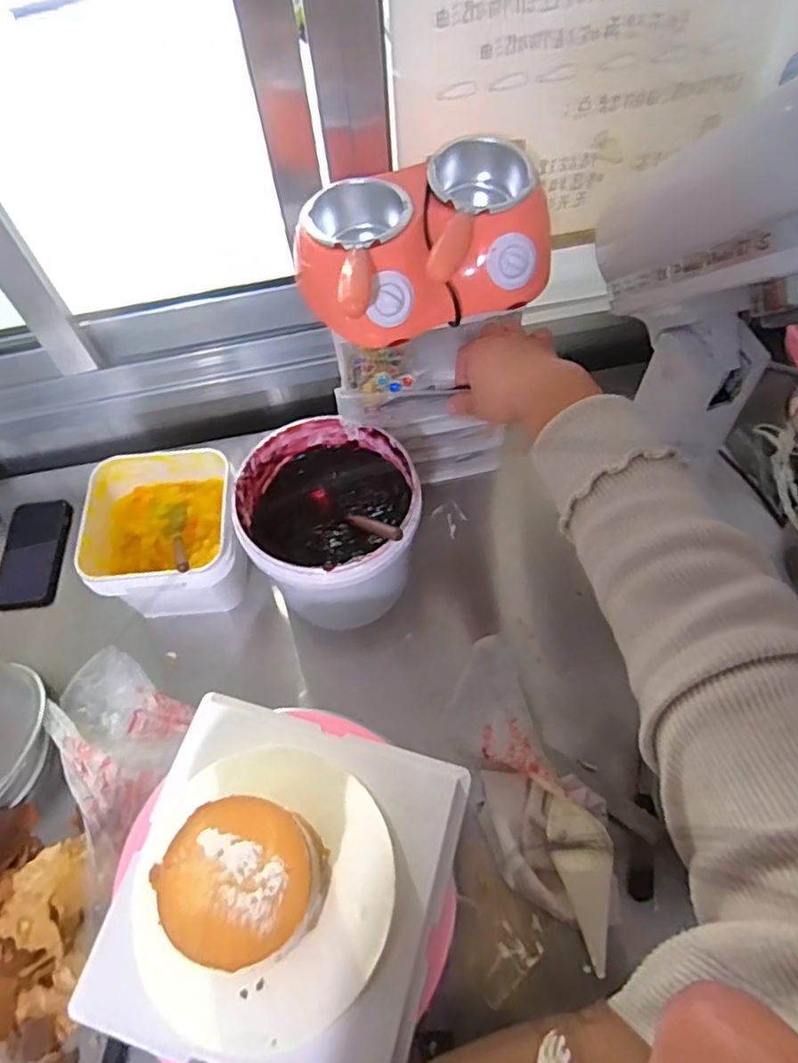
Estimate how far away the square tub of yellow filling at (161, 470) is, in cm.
77.7
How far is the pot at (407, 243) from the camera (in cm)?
60.2
